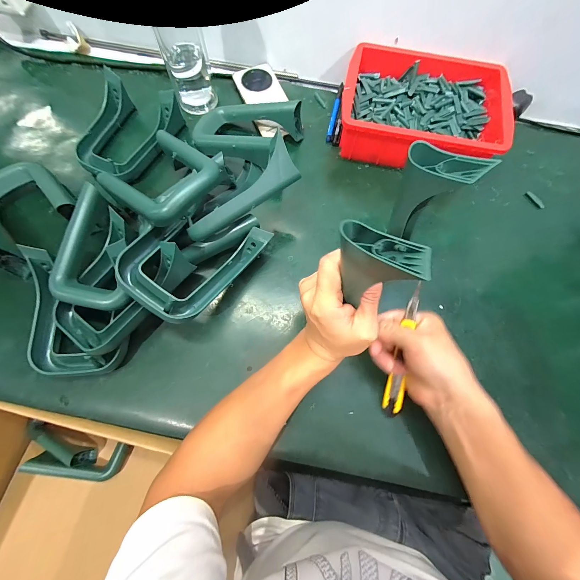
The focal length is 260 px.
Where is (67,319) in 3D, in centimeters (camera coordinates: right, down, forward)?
(-28.2, 3.8, 32.4)

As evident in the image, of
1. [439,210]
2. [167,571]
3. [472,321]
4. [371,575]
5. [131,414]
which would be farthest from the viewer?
[439,210]

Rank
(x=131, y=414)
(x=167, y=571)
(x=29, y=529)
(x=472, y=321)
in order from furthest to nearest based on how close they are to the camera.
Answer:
(x=29, y=529) → (x=472, y=321) → (x=131, y=414) → (x=167, y=571)

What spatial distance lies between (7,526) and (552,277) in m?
1.031

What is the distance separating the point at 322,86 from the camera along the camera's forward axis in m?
0.474

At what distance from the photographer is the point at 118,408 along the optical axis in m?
0.320

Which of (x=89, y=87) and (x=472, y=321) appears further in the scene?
(x=89, y=87)

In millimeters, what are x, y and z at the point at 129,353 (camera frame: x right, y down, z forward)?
(-208, 83, 330)

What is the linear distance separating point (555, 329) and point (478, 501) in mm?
273

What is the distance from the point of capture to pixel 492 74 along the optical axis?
1.337ft

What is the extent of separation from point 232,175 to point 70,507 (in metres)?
0.678

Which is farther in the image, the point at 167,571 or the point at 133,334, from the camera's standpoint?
the point at 133,334

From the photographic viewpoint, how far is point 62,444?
1.641ft

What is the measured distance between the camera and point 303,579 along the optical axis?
0.708ft

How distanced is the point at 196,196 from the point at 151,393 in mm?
254

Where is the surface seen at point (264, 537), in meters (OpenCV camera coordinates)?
(-0.035, 0.345, 0.355)

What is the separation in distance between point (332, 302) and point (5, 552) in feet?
2.452

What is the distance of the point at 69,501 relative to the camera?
0.483 m

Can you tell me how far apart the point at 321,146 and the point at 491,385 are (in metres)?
0.445

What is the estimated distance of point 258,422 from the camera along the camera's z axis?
25.3 cm

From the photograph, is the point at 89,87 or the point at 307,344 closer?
the point at 307,344

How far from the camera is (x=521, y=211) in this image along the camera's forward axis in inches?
16.27

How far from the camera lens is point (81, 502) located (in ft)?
1.597
